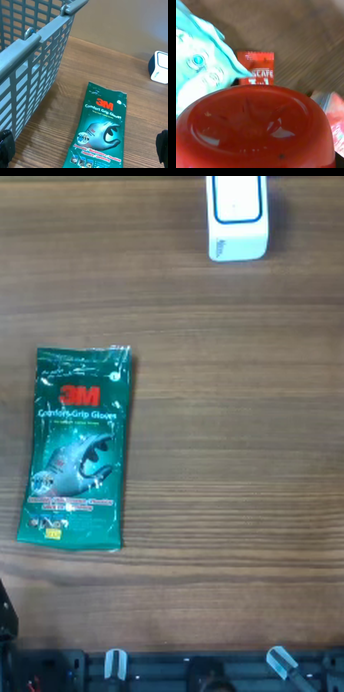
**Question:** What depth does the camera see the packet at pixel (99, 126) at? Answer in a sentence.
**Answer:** The camera is separated from the packet at pixel (99, 126) by 405 mm.

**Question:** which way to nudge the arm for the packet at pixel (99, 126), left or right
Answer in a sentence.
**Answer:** The packet at pixel (99, 126) is positioned to the gripper's right.

